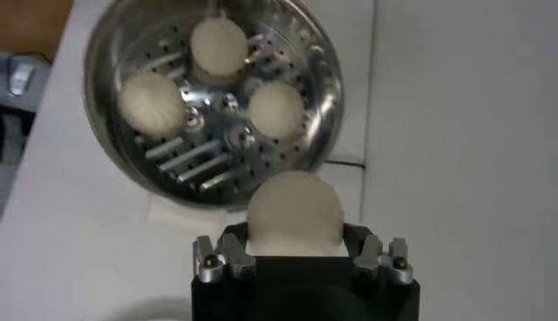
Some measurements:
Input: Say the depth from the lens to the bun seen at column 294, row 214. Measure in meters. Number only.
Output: 0.215
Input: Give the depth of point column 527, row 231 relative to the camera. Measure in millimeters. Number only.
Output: 276
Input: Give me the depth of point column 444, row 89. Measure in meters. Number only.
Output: 0.421
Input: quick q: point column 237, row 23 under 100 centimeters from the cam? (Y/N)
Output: Y
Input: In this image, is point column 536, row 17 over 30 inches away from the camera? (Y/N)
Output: N
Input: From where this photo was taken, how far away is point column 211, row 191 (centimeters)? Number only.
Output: 37.3
